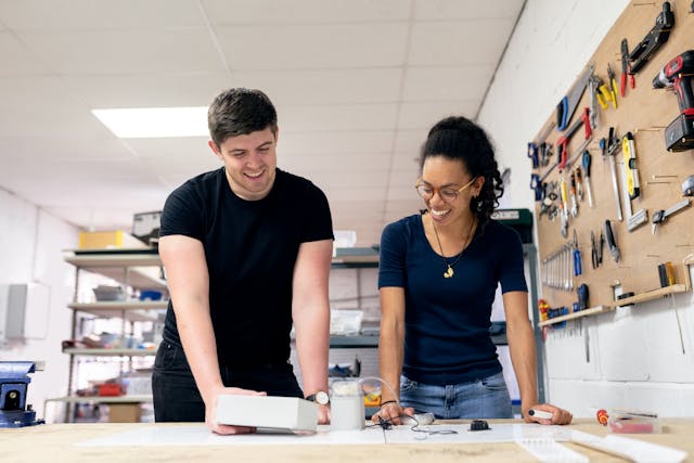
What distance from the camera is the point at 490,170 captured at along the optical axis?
1.49 m

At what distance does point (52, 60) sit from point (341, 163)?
2.31 metres

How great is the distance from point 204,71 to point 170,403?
96.0 inches

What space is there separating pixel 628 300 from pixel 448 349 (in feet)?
1.53

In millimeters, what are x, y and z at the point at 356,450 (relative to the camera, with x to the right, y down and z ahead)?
(12, 286, 809)

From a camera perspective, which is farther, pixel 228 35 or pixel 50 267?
pixel 50 267

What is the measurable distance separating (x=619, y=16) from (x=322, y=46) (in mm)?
1785

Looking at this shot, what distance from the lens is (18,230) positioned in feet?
18.9

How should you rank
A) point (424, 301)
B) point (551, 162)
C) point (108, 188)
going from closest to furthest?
point (424, 301)
point (551, 162)
point (108, 188)

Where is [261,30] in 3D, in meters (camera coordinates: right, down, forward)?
(-0.41, -0.96, 2.97)

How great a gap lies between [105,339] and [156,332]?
0.35m

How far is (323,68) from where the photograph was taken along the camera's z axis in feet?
11.1

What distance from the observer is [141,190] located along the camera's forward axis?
5.64 m

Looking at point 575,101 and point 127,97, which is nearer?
point 575,101

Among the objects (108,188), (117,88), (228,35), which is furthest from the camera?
(108,188)

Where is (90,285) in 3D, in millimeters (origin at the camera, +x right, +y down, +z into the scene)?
(-2926, 619, 7062)

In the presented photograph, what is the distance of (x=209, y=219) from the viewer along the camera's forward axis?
135cm

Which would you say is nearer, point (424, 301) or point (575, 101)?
point (424, 301)

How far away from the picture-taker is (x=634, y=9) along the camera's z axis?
1.46 metres

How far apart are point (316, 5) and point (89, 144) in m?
2.45

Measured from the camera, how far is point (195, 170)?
16.8 feet

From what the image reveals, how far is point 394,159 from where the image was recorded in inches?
192

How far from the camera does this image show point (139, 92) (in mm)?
3629
